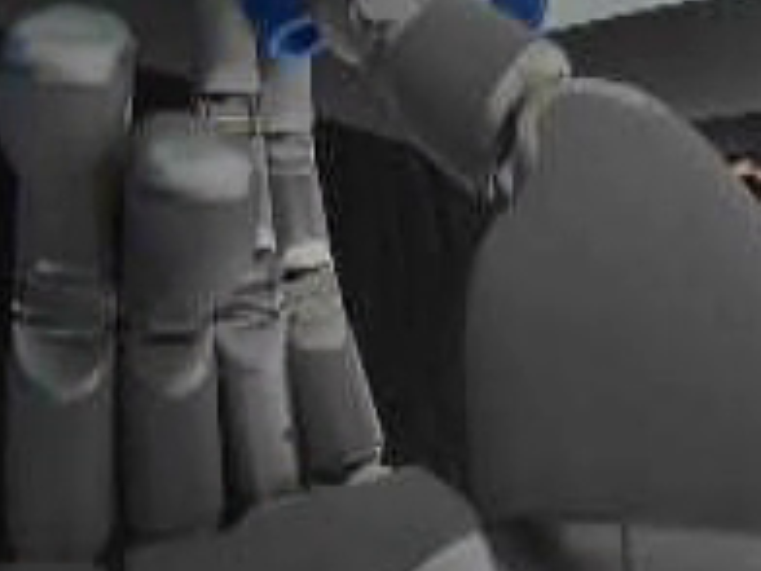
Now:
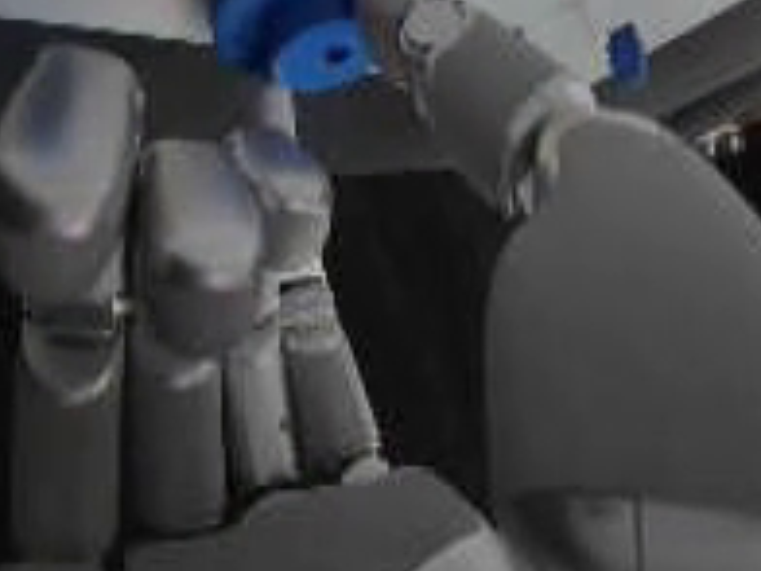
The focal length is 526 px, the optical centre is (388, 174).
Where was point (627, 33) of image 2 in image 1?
out of view
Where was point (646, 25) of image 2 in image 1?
out of view
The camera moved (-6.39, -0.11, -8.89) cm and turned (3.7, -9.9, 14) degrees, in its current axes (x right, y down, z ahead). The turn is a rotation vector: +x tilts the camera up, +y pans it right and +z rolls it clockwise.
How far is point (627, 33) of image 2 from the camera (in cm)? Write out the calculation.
In image 1: out of view, so can't triangulate
Estimated depth ≈ 25.9 cm
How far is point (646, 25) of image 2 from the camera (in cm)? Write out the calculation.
In image 1: out of view, so can't triangulate
Estimated depth ≈ 27.3 cm
